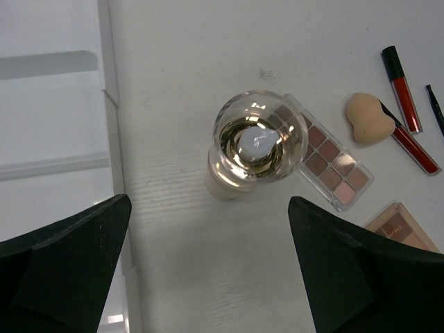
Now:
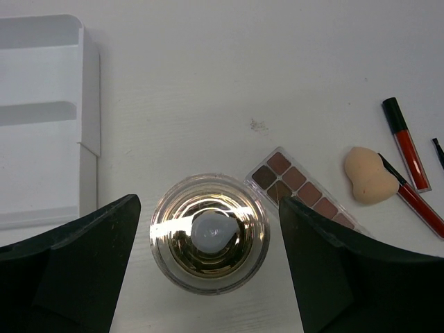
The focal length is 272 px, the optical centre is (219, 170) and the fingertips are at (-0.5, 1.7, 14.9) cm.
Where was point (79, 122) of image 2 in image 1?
[101, 70]
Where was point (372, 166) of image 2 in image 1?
[372, 110]
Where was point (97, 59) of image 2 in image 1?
[107, 10]
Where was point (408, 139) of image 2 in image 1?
[404, 85]
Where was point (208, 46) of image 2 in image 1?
out of view
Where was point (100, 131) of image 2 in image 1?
[117, 81]
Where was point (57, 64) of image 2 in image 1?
[69, 13]
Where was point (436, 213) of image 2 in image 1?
[426, 152]
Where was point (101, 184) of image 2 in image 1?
[122, 132]
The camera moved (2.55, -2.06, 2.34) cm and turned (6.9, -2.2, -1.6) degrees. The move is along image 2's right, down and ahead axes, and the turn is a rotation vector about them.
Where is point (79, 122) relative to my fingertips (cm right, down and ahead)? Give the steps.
Match in image 1: (101, 70)
Lens distortion: small
Without the rotation = (101, 70) rotated by (-6.9, 2.2, 1.6) degrees = (119, 104)
Disparity in x = 119 - 79 = 40 px
Pixels from centre = 119 - 219 = -100 px
Depth = (focal length × move right - pixels from centre × move ahead) / disparity = (272 × 2.55 - (-100) × 2.34) / 40 = (693.6 - (-234)) / 40 = 927.6 / 40 = 23.2 cm
Right of the camera ≈ -12.1 cm
Down from the camera ≈ -4.2 cm
From the fingertips = (right, down, depth) - fingertips = (-12.1, -4.2, 23.2) - (-0.5, 1.7, 14.9) = (-11.6, -5.9, 8.3) cm
Would closing now pinch that exact spot? no
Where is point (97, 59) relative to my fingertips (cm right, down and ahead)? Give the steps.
Match in image 1: (107, 10)
Lens distortion: small
Without the rotation = (107, 10) rotated by (-6.9, 2.2, 1.6) degrees = (129, 51)
Disparity in x = 129 - 97 = 32 px
Pixels from centre = 129 - 219 = -90 px
Depth = (focal length × move right - pixels from centre × move ahead) / disparity = (272 × 2.55 - (-90) × 2.34) / 32 = (693.6 - (-210.6)) / 32 = 904.2 / 32 = 28.3 cm
Right of the camera ≈ -12.8 cm
Down from the camera ≈ -11.7 cm
From the fingertips = (right, down, depth) - fingertips = (-12.8, -11.7, 28.3) - (-0.5, 1.7, 14.9) = (-12.3, -13.4, 13.4) cm
Would closing now pinch that exact spot? no
